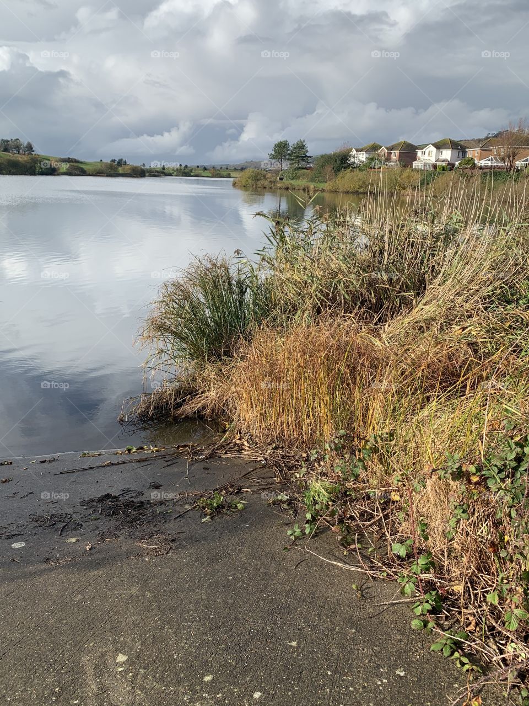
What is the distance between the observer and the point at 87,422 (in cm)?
743

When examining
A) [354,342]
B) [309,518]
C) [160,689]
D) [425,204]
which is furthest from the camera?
[425,204]

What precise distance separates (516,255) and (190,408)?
479cm

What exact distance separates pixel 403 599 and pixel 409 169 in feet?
47.3

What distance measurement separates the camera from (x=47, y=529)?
4105mm

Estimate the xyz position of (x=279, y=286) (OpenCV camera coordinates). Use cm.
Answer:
(21, -96, 781)

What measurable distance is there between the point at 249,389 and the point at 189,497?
1638mm

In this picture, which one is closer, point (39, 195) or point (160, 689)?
point (160, 689)

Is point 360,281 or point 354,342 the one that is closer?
point 354,342

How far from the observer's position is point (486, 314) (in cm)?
585

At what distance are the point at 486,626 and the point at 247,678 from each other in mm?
1186

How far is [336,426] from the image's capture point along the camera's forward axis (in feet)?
16.3

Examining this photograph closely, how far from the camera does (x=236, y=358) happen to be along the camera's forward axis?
692 centimetres

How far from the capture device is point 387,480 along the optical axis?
3807 mm

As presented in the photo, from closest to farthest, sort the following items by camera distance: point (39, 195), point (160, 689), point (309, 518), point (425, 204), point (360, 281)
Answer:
1. point (160, 689)
2. point (309, 518)
3. point (360, 281)
4. point (425, 204)
5. point (39, 195)

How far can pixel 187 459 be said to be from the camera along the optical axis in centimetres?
559

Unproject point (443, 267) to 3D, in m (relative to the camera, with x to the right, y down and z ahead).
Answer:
(2.38, -1.14, 7.16)

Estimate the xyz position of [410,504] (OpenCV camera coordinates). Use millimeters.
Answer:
(866, 902, 3195)

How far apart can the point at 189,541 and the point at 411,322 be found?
345 centimetres

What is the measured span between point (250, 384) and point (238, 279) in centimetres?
265

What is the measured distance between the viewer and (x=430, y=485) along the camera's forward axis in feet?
10.3

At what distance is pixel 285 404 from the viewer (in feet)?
18.1

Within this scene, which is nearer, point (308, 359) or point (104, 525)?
point (104, 525)
